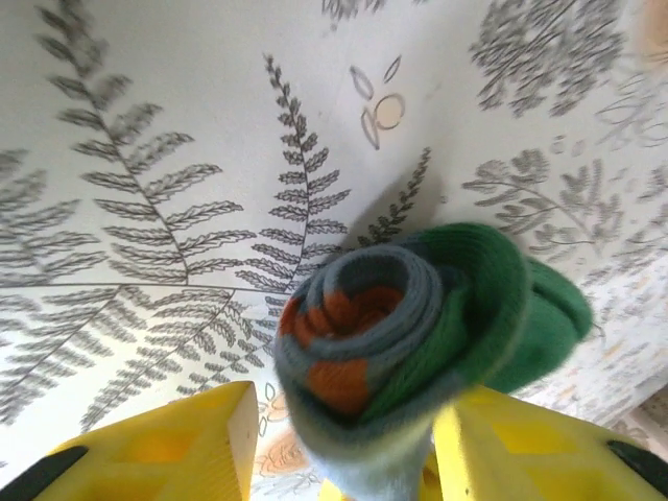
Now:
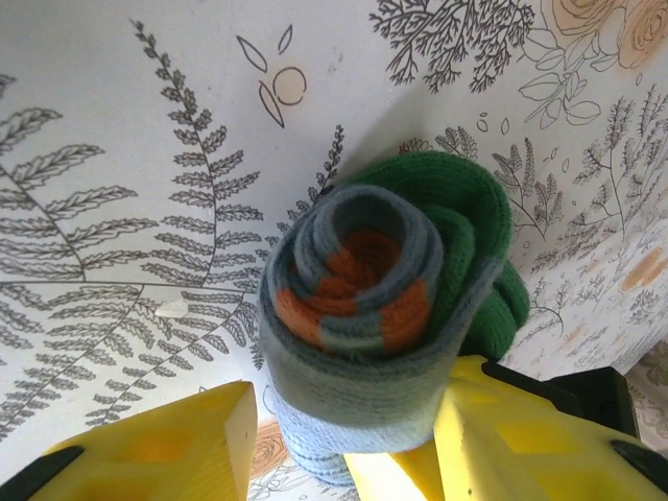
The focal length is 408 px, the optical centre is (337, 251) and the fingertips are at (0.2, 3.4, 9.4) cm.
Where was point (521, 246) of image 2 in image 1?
[575, 263]
